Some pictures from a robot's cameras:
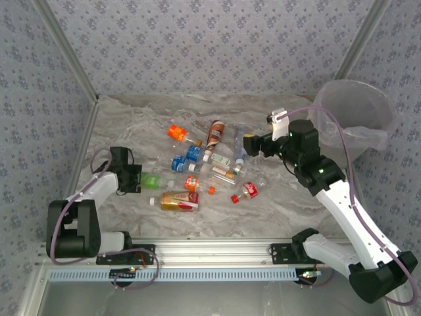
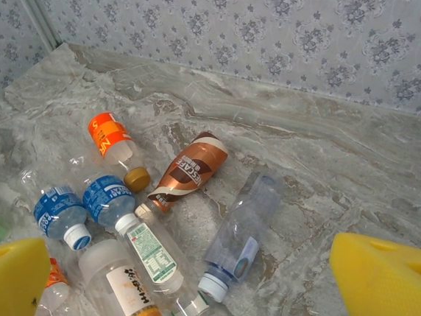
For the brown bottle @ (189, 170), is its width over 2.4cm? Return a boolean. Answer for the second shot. True
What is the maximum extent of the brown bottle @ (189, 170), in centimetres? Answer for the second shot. Roughly 13.6cm
